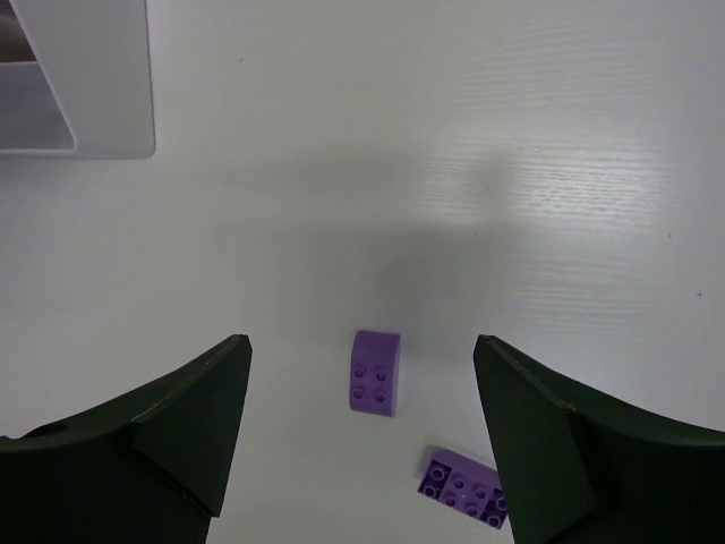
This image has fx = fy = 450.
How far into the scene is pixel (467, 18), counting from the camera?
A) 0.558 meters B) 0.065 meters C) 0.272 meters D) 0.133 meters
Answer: C
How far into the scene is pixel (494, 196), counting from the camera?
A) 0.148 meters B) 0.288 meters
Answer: B
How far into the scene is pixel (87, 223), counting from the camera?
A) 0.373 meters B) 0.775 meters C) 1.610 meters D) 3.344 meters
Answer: A
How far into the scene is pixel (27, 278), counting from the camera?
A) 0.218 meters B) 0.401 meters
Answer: B
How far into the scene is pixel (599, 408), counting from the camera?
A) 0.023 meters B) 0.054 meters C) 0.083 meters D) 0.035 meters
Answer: C
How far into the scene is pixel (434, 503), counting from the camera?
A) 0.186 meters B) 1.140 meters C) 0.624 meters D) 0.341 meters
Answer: D
